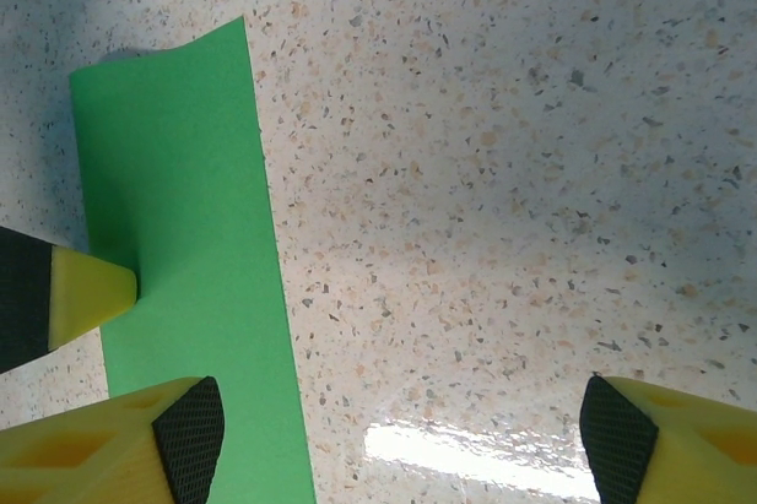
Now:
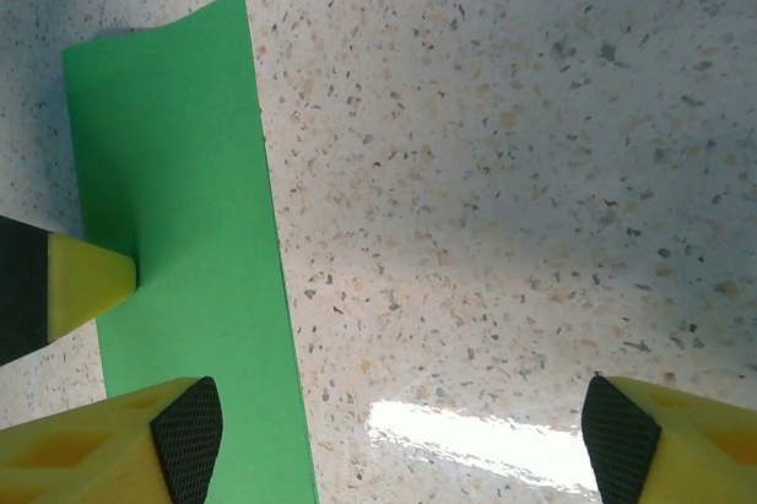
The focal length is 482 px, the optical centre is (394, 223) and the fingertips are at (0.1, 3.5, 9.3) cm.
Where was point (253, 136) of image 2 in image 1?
[253, 155]
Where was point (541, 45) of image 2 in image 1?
[518, 71]
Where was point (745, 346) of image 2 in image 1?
[704, 343]
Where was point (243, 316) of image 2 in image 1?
[244, 325]
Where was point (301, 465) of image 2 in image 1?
[299, 467]
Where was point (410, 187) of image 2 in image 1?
[400, 201]
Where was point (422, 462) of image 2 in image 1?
[414, 461]
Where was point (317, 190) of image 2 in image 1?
[313, 205]
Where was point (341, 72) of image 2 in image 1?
[336, 96]
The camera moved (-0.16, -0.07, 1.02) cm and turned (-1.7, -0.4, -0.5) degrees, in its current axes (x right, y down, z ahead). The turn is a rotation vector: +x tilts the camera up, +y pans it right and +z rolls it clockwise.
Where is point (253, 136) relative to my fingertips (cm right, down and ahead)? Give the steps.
Match in image 1: (253, 155)
Lens distortion: small
With the camera's turn undone = (253, 155) rotated by (1.7, 0.4, 0.5) degrees = (257, 139)
Disparity in x = 257 − 253 = 4 px, too small to triangulate
Depth by eye ≈ 16.6 cm
Right of the camera = (x − centre x) × depth / focal length = (253 − 394) × 16.6 / 482 = -4.9 cm
Down from the camera = (y − centre y) × depth / focal length = (136 − 223) × 16.6 / 482 = -3.0 cm
From the fingertips = (right, down, depth) − fingertips = (-4.9, -3.0, 16.6) − (0.1, 3.5, 9.3) = (-5.0, -6.5, 7.3) cm
Is that point where the fingertips would close? no
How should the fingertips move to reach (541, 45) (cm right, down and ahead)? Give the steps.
Match in image 1: (518, 71)
Lens distortion: small
With the camera's turn undone = (518, 71) rotated by (1.7, 0.4, 0.5) degrees = (524, 56)
Disparity in x = 524 − 541 = -17 px
Pixels from centre = 524 − 394 = 130 px
Depth = (focal length × move right − pixels from centre × move ahead) / disparity = (482 × (-0.16) − 130 × 1.02) / (-17) = (-77.12 − 132.6) / (-17) = -209.72 / (-17) = 12.3 cm
Right of the camera = (x − centre x) × depth / focal length = (541 − 394) × 12.3 / 482 = 3.8 cm
Down from the camera = (y − centre y) × depth / focal length = (45 − 223) × 12.3 / 482 = -4.5 cm
From the fingertips = (right, down, depth) − fingertips = (3.8, -4.5, 12.3) − (0.1, 3.5, 9.3) = (3.7, -8.0, 3.0) cm
Is that point where the fingertips would close? no
